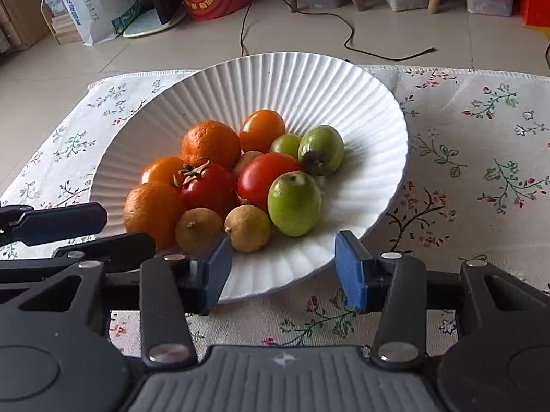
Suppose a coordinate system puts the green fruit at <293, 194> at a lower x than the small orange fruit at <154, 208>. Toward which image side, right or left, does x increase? left
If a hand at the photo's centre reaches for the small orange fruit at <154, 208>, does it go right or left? left
